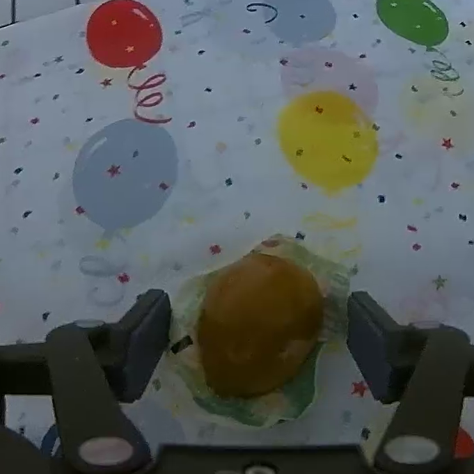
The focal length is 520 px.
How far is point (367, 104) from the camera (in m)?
0.23
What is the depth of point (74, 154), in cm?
20.8
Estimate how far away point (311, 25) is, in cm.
25.6
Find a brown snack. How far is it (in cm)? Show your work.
Pixel: (262, 308)
Edge pixels: (241, 396), (276, 257)
Span in the image = sqrt((276 - 241)^2 + (396 - 257)^2) = 143 px
Physical span ≈ 4.3 cm
Distance from the camera = focal length * physical span / span in the image = 520 * 4.3 / 143 = 15.6 cm
